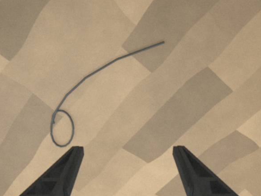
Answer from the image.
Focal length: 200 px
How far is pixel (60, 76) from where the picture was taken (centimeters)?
Around 27.5 cm.

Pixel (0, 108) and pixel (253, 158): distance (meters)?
I get 0.402 m.

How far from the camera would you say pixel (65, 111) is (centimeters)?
Around 29.2 cm.

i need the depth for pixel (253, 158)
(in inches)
It's about 12.6 in away.

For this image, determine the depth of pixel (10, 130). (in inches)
Estimated at 12.0 in.

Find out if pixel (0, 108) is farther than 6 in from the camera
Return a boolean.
True

